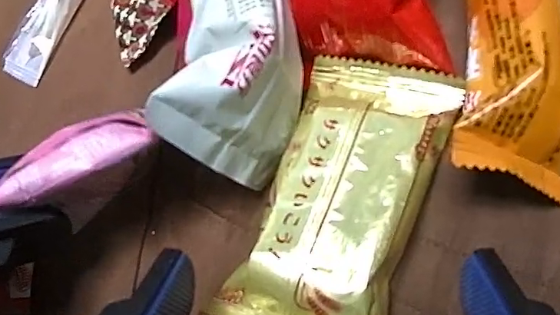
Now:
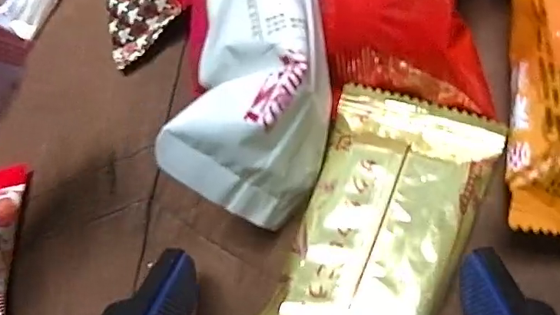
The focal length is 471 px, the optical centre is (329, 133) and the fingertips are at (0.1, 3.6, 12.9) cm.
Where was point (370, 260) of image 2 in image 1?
[330, 208]
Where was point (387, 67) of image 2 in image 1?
[346, 36]
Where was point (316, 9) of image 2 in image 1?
out of view
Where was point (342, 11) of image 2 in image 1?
out of view
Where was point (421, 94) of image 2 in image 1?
[381, 58]
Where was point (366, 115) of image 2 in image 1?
[335, 82]
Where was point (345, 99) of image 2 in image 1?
[316, 70]
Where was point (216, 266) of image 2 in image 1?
[209, 231]
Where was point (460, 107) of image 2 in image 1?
[418, 66]
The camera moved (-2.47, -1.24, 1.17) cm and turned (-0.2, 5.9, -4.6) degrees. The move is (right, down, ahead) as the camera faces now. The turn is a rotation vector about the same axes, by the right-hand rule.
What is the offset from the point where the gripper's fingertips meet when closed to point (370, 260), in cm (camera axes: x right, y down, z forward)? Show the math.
In image 1: (330, 208)
Lens distortion: small
Without the rotation = (330, 208) rotated by (0.2, -5.9, 4.6) degrees = (275, 205)
Parallax in x = 275 − 370 = -95 px
Pixels from centre = 275 − 329 = -54 px
Depth = (focal length × move right − pixels from centre × move ahead) ÷ parallax = (471 × (-2.47) − (-54) × 1.17) ÷ (-95) = (-1163.37 − (-63.18)) ÷ (-95) = -1100.19 ÷ (-95) = 11.6 cm
Right of the camera = (x − centre x) × depth ÷ focal length = (370 − 329) × 11.6 ÷ 471 = 1.0 cm
Down from the camera = (y − centre y) × depth ÷ focal length = (260 − 133) × 11.6 ÷ 471 = 3.1 cm
From the fingertips = (right, down, depth) − fingertips = (1.0, 3.1, 11.6) − (0.1, 3.6, 12.9) = (0.9, -0.5, -1.3) cm
If I closed now, would that point be between the fingertips? yes
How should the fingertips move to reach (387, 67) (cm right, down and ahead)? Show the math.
In image 1: (346, 36)
Lens distortion: small
Without the rotation = (346, 36) rotated by (0.2, -5.9, 4.6) degrees = (305, 34)
Parallax in x = 305 − 387 = -82 px
Pixels from centre = 305 − 329 = -24 px
Depth = (focal length × move right − pixels from centre × move ahead) ÷ parallax = (471 × (-2.47) − (-24) × 1.17) ÷ (-82) = (-1163.37 − (-28.08)) ÷ (-82) = -1135.29 ÷ (-82) = 13.8 cm
Right of the camera = (x − centre x) × depth ÷ focal length = (387 − 329) × 13.8 ÷ 471 = 1.7 cm
Down from the camera = (y − centre y) × depth ÷ focal length = (67 − 133) × 13.8 ÷ 471 = -1.9 cm
From the fingertips = (right, down, depth) − fingertips = (1.7, -1.9, 13.8) − (0.1, 3.6, 12.9) = (1.6, -5.5, 0.9) cm
If I closed now, would that point be between the fingertips? no
